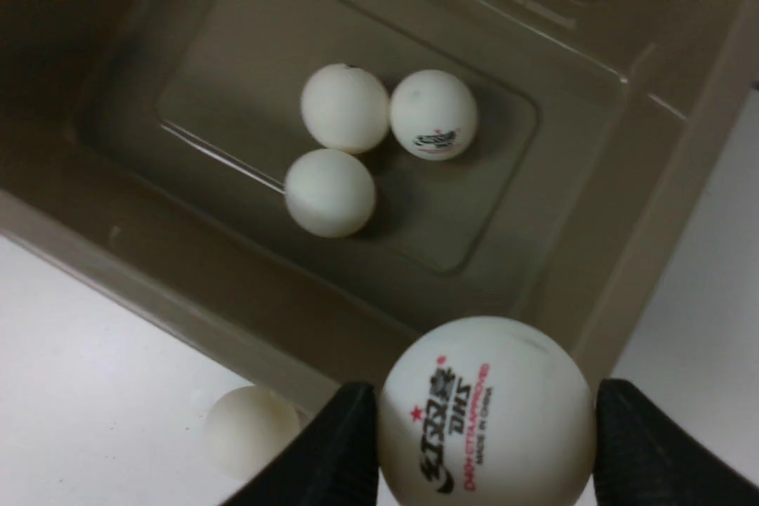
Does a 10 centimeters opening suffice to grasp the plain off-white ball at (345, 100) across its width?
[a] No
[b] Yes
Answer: b
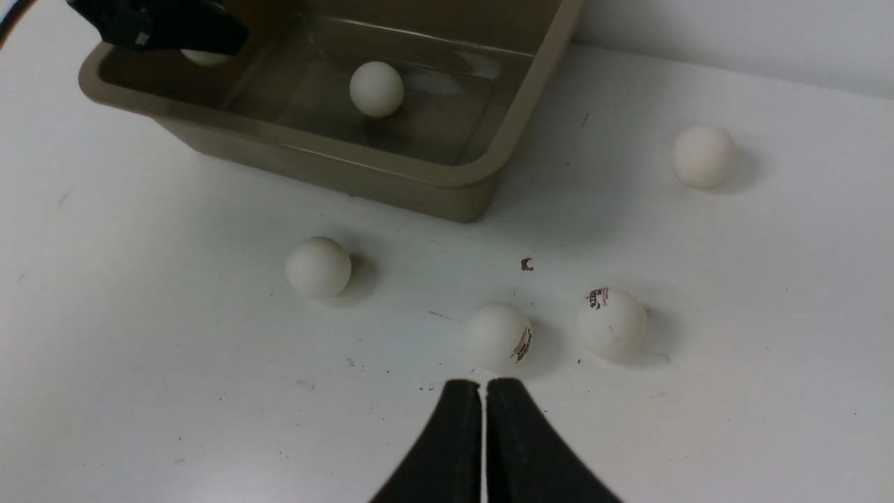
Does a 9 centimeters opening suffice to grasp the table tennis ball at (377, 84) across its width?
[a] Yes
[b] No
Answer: a
